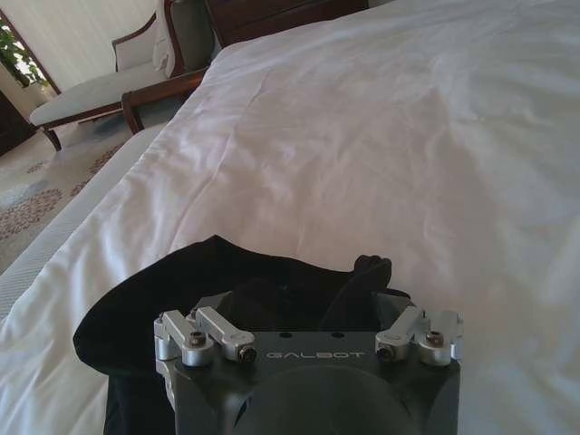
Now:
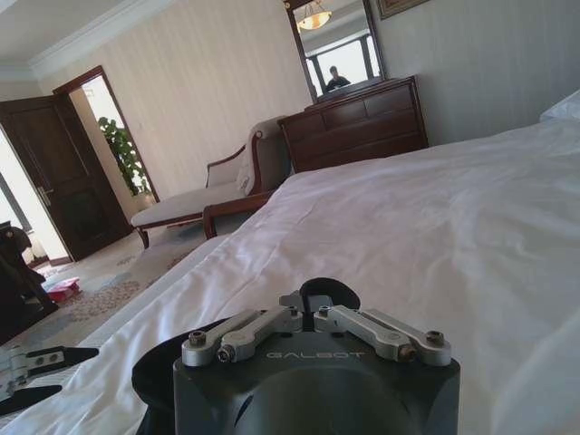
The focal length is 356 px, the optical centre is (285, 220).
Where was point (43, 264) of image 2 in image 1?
out of view
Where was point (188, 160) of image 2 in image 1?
[86, 37]
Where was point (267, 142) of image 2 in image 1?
[183, 8]
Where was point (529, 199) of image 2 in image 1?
[526, 56]
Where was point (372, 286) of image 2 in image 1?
[363, 174]
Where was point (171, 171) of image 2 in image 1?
[67, 53]
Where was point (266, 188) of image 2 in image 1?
[191, 66]
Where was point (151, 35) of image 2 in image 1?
out of view
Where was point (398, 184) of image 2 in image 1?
[361, 49]
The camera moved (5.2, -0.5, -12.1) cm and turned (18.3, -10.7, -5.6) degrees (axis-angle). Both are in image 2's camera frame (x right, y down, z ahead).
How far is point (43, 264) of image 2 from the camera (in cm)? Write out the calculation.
Match in image 1: out of view, so can't triangulate
Depth ≈ 457.4 cm
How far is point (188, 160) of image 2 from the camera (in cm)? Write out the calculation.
Match in image 1: (86, 37)
Lens distortion: small
Corrected for the turn = (86, 37) rotated by (-18.3, 10.7, 5.6) degrees = (191, 160)
Disparity in x = 191 - 188 = 3 px, too small to triangulate
Depth ≈ 418.0 cm
